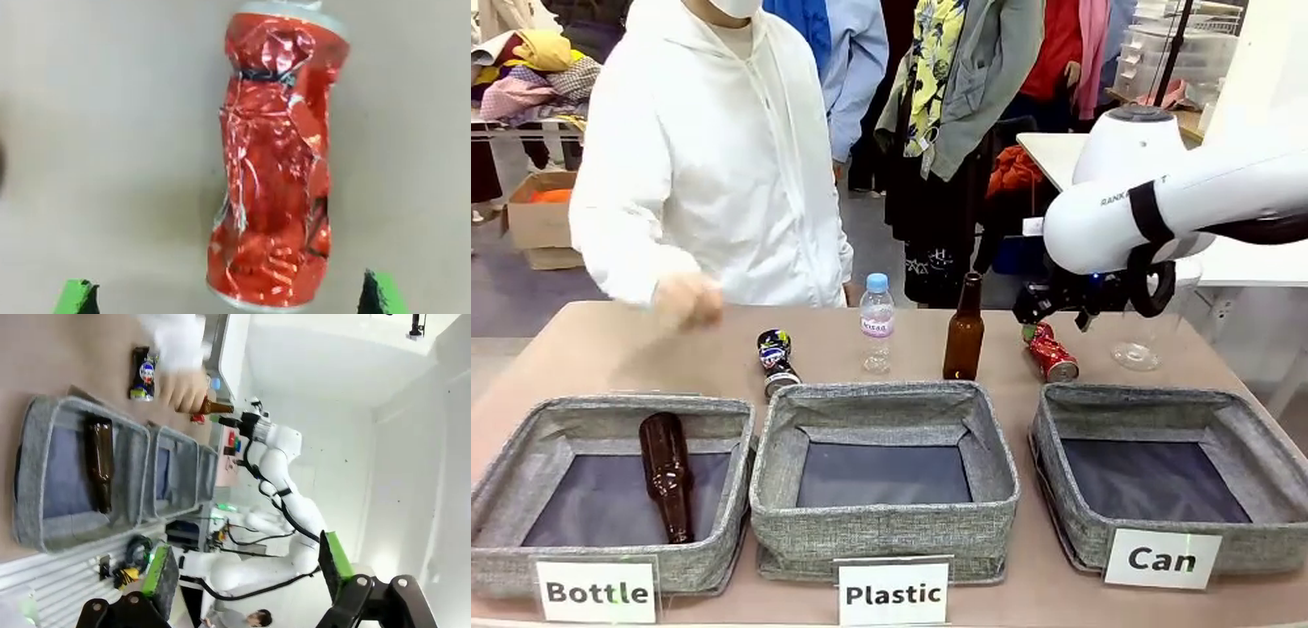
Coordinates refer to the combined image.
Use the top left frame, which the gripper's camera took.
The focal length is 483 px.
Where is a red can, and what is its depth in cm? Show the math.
Position in the image: (275, 172)
Edges: (265, 308), (289, 6)
Size in pixels = √((289 - 265)² + (308 - 6)²) = 303 px
Physical size ≈ 12.1 cm
Distance from the camera = focal length · physical size / size in pixels = 483 · 12.1 / 303 = 19.3 cm
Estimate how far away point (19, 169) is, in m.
0.23
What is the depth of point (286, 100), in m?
0.18
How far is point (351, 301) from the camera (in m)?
0.25
